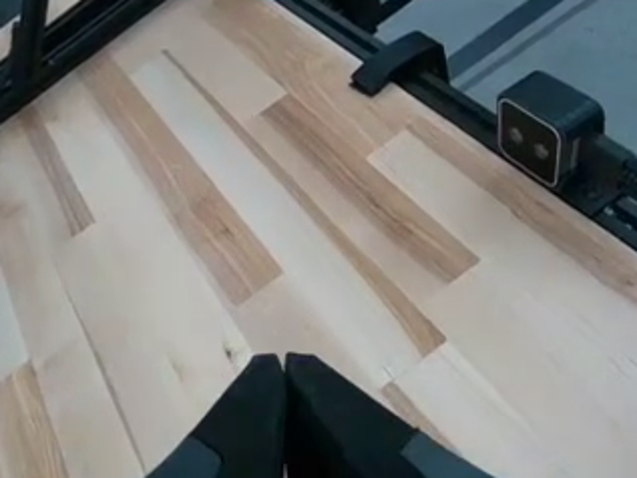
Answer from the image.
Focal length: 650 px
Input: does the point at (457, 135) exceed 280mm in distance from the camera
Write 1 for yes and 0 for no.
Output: 1
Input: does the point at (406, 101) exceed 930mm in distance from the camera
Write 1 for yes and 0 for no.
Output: 0
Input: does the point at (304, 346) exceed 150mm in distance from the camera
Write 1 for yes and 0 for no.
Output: 1
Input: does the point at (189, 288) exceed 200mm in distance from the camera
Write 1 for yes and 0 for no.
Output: 1
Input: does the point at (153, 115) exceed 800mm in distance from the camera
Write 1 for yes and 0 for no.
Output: 0
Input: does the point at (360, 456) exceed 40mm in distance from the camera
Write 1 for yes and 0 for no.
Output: 1
